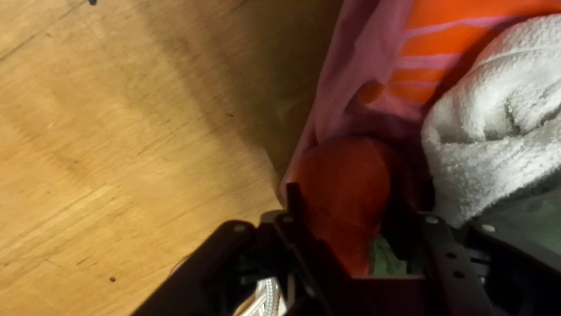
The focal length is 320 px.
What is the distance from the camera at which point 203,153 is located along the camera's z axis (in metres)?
0.19

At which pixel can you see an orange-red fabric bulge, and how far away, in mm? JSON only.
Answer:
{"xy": [344, 174], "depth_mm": 143}

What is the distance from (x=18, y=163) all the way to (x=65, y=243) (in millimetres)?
60

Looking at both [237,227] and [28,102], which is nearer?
[237,227]

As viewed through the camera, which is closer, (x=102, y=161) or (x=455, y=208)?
(x=455, y=208)

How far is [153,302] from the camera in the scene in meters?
0.08

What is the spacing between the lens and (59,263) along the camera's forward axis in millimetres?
215

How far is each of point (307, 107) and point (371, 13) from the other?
5.6 cm

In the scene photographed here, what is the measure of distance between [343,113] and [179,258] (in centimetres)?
15.1

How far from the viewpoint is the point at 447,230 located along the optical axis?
118mm

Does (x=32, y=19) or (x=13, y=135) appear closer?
(x=32, y=19)

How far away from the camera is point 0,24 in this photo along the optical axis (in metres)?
0.15

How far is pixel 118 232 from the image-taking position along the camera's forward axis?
208 mm

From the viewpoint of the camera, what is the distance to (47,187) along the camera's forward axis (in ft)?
0.62

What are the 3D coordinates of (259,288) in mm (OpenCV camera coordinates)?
(-16, 93, 234)

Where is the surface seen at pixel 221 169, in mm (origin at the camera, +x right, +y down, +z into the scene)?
(-36, 6, 192)

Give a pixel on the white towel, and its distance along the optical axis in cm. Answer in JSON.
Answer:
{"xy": [495, 145], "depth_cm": 13.5}

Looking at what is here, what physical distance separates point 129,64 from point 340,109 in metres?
0.11

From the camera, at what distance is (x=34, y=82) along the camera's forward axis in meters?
0.16
